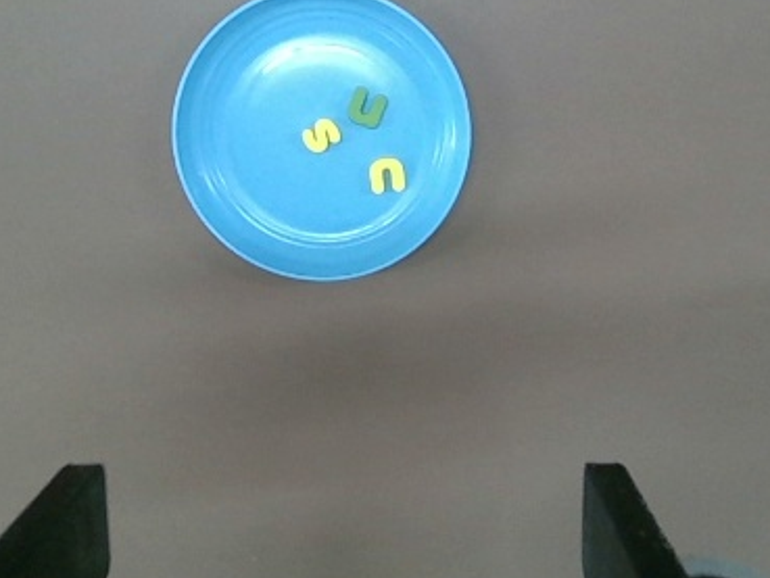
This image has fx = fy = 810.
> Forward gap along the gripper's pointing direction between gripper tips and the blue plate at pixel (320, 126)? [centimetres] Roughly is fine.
39 centimetres
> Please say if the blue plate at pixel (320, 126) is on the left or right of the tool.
left
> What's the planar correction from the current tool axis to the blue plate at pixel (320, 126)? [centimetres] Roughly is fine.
4 centimetres left, 6 centimetres up
